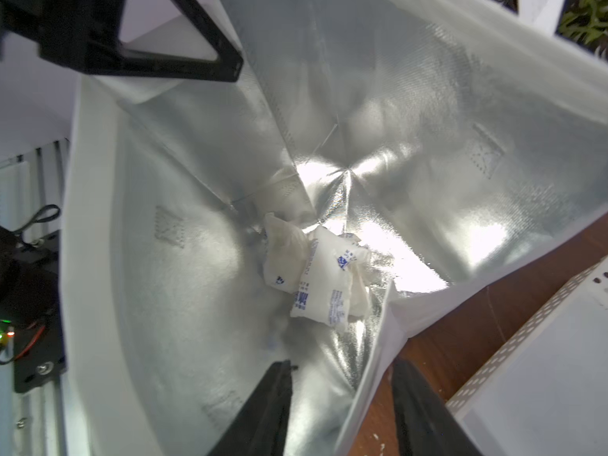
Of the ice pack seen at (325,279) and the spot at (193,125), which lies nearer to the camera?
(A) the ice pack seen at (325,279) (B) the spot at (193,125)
(B)

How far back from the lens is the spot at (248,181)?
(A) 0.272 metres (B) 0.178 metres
(A)

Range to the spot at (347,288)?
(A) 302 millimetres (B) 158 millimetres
(A)

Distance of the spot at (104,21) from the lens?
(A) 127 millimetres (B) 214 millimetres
(A)

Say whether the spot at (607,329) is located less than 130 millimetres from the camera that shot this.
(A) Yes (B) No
(B)

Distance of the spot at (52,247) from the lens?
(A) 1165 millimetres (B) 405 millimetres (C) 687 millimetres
(B)

